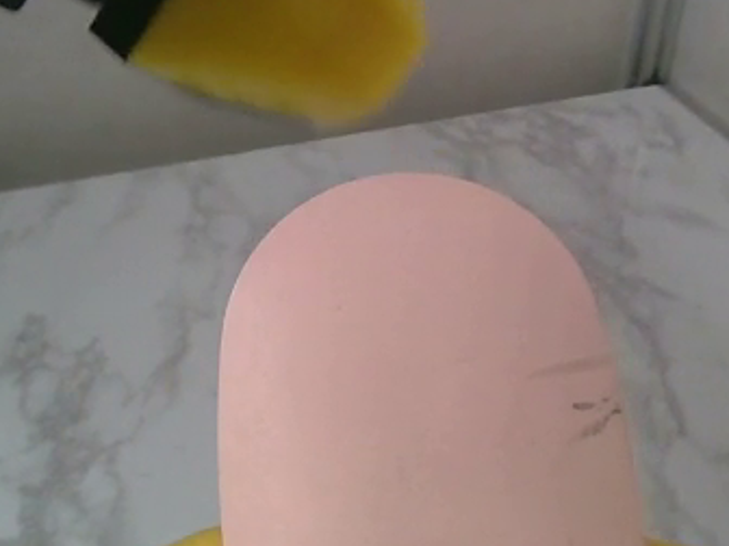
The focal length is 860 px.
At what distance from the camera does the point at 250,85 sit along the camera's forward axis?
0.16 metres

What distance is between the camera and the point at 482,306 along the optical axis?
8.6 centimetres

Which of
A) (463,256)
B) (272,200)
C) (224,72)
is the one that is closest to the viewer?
(463,256)

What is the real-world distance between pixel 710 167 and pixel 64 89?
1.798 ft

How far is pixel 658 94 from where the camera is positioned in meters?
0.82

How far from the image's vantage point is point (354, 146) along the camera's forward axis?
29.41 inches

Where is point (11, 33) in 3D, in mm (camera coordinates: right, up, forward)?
(-274, 187, 682)

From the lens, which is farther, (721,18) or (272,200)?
(721,18)

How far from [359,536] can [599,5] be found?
0.85 m

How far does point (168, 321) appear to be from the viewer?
57.3 cm

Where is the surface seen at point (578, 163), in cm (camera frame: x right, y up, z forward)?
(18.3, 9.4, 72.0)

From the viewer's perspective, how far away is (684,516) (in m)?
0.44

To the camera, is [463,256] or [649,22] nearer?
[463,256]

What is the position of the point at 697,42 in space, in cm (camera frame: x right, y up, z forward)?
(32.9, 22.8, 81.9)

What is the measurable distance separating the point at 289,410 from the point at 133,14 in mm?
112

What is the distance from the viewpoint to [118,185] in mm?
705

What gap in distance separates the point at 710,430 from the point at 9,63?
0.59 meters

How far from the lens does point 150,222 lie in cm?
66.3

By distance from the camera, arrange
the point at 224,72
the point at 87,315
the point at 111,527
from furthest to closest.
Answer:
the point at 87,315 > the point at 111,527 > the point at 224,72

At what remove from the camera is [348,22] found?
15.1 centimetres

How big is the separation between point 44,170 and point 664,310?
53.0 cm

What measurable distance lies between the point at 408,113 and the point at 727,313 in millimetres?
380

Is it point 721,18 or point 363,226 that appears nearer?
point 363,226
